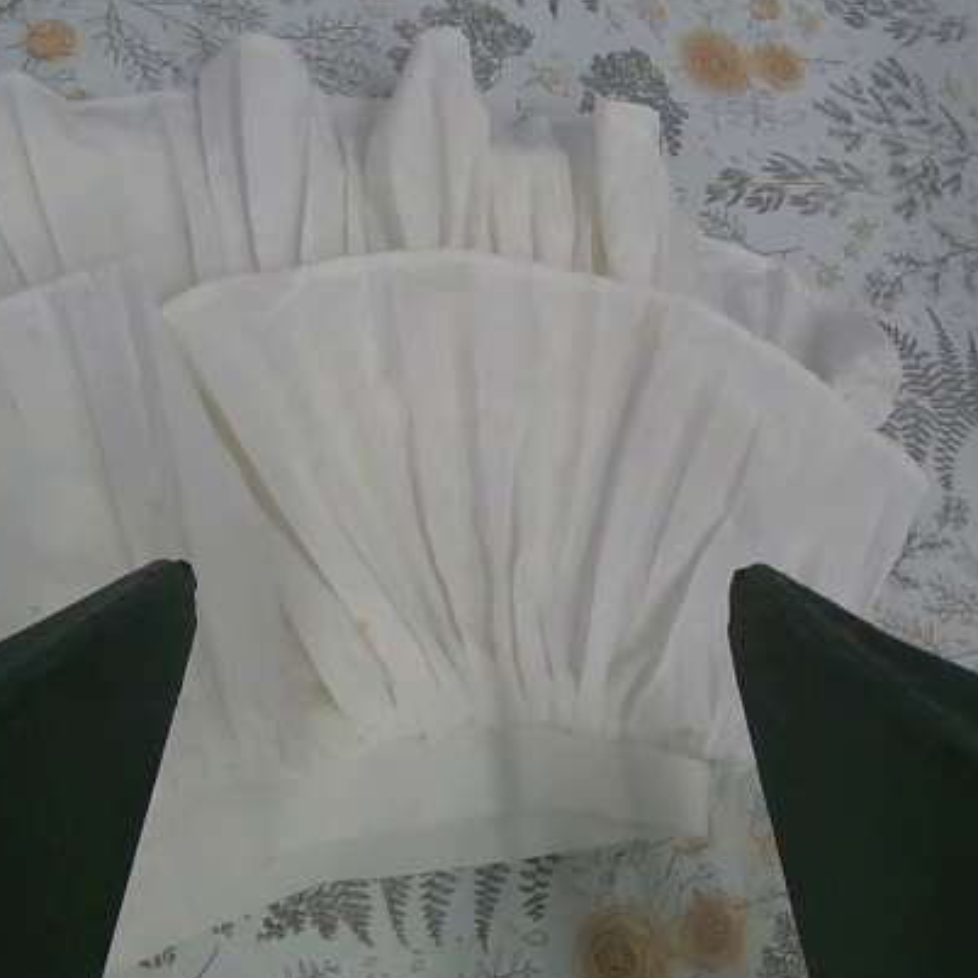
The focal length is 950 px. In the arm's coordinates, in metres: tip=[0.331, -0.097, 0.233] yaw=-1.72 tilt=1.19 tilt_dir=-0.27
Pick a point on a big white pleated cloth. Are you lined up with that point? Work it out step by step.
Big white pleated cloth: at (465, 485)
Where the gripper would land, going straight down: (303, 668)
Gap right in the image ≈ 0.057 m
Gap up in the image ≈ 0.068 m
Image right, in the arm's axes = (cos(yaw), sin(yaw)) = (cos(-1.72), sin(-1.72)) = (-0.149, -0.989)
Image up, in the arm's axes = (-sin(yaw), cos(yaw)) = (0.989, -0.149)
Move = gap right × image right + gap up × image up = 0.057 × (-0.149, -0.989) + 0.068 × (0.989, -0.149) = (0.059, -0.067) m
New position = tip + move = (0.331, -0.097) + (0.059, -0.067) = (0.390, -0.164) m
Length of the move = √(0.059² + (-0.067)²) = 0.089 m
Lined up (within 0.02 m)? 0.089 ≥ 0.02, so no
